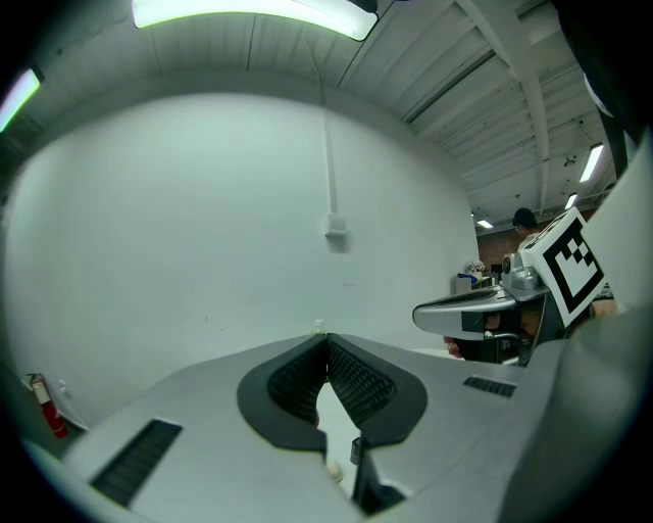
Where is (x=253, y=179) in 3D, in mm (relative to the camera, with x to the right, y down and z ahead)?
(-306, -340, 594)

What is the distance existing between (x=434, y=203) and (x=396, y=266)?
74.5 cm

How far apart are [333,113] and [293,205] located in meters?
0.782

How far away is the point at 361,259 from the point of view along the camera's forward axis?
0.739 metres

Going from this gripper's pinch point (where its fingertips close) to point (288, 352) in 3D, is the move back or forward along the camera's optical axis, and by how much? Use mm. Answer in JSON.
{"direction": "back", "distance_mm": 36}

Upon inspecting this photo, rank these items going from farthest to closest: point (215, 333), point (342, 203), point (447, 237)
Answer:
point (447, 237), point (342, 203), point (215, 333)

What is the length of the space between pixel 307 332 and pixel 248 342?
0.237m

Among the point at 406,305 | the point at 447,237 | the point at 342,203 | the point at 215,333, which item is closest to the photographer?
the point at 215,333

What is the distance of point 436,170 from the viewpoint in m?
1.216

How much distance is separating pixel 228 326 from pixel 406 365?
626 mm

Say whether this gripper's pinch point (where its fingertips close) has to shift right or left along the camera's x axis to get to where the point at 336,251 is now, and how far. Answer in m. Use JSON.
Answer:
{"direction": "right", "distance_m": 0.046}

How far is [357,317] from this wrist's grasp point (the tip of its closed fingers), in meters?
0.643

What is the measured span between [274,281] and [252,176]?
1.520 feet

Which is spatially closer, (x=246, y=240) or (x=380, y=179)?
(x=246, y=240)

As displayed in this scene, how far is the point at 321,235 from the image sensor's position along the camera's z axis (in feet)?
2.225

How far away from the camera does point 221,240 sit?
1.724ft

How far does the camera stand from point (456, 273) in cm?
110.1

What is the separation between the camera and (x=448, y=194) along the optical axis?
1.233 meters

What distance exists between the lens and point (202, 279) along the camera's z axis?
1.586ft

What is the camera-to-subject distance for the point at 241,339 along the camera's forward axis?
0.504m

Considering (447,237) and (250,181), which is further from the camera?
(447,237)

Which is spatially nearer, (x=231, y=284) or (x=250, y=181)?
(x=231, y=284)

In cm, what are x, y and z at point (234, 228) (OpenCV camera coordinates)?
(-35.0, -11.5, 54.7)

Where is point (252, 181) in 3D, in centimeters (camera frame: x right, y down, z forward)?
(-30.8, -32.9, 59.1)

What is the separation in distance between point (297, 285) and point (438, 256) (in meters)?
1.040

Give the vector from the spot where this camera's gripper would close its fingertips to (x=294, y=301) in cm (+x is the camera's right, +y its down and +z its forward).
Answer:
(-12.7, 12.3, 48.9)

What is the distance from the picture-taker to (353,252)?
0.728 meters
